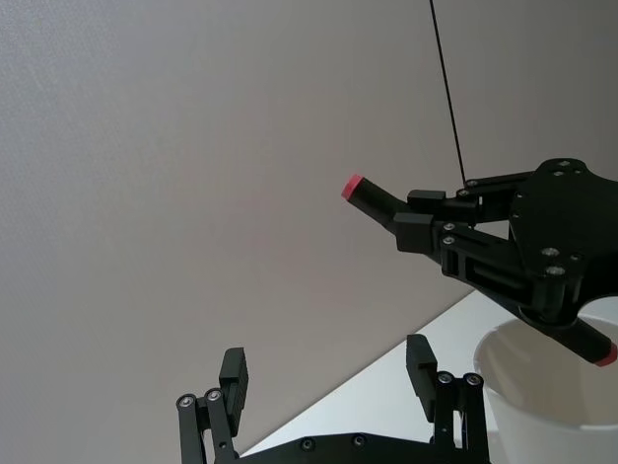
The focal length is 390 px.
closest between the surface at (x=3, y=275) and the surface at (x=371, y=224): the surface at (x=3, y=275)
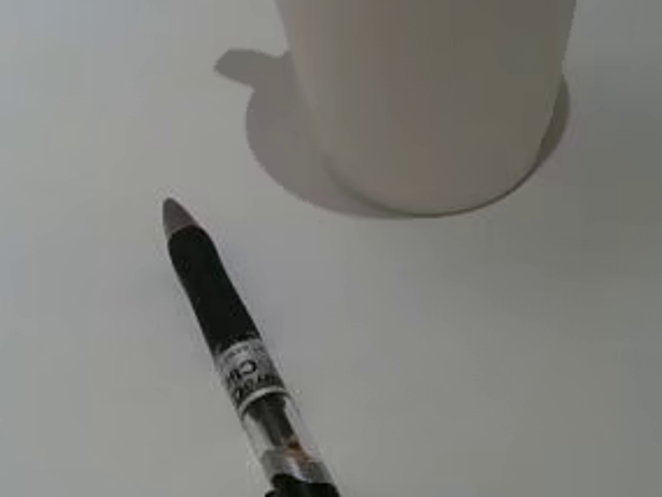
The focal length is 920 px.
closest between the surface at (x=170, y=126) and the surface at (x=556, y=409): the surface at (x=556, y=409)
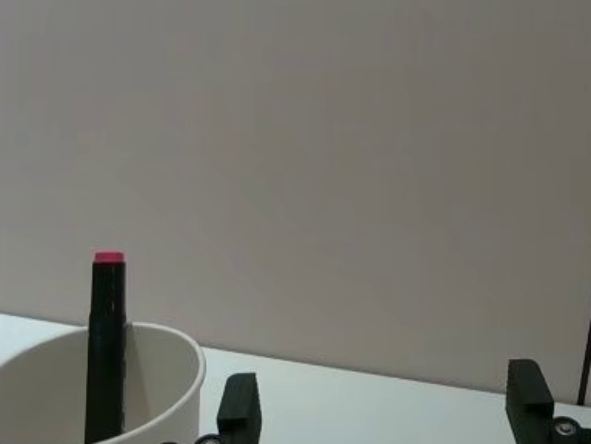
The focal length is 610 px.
closest between the surface at (x=177, y=335) and the surface at (x=317, y=430): the surface at (x=177, y=335)
